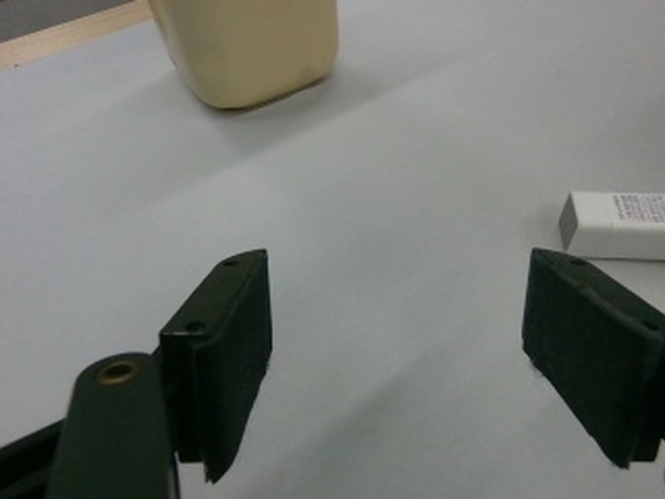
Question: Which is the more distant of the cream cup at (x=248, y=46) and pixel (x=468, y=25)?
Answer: pixel (x=468, y=25)

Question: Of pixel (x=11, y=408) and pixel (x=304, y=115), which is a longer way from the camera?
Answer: pixel (x=304, y=115)

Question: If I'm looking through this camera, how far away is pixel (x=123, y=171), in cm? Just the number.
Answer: 22.9

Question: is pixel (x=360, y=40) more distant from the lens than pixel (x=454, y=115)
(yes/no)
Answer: yes

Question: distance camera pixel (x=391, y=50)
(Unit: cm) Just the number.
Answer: 28.9

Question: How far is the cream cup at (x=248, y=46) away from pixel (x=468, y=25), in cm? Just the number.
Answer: 17.0

